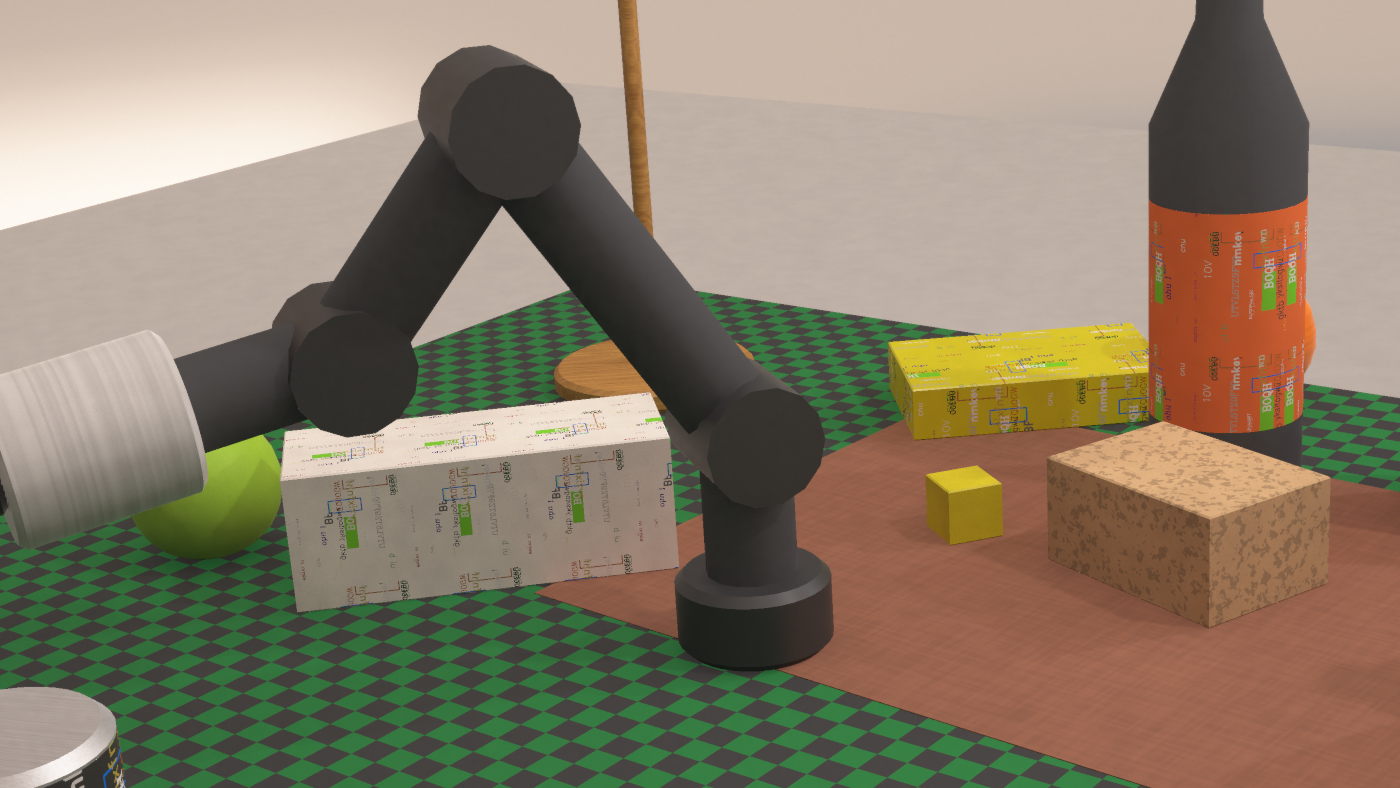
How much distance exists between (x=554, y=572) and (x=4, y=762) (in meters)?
0.412

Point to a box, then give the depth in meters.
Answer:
(1189, 522), 0.954 meters

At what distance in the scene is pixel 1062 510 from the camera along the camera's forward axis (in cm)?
102.6

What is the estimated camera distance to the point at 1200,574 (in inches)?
37.63

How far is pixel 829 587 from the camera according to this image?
0.959m

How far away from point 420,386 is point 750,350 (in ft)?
0.687

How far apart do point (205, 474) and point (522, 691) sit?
16.8 centimetres

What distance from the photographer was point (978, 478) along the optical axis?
1.074 metres

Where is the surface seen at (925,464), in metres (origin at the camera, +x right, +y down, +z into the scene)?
(0.121, 0.038, 1.178)

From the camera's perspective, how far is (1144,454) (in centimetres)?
102.2

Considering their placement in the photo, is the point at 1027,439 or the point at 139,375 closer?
the point at 139,375

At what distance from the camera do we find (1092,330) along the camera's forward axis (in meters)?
1.289

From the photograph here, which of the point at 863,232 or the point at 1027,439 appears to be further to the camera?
the point at 863,232

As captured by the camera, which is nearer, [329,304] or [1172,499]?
[329,304]

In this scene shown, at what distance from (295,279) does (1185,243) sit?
410.5 cm

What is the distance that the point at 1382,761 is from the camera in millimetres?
838

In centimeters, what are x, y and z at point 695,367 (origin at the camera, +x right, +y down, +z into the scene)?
(-0.2, -1.1, 90.9)

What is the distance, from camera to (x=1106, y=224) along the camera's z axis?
16.398 ft
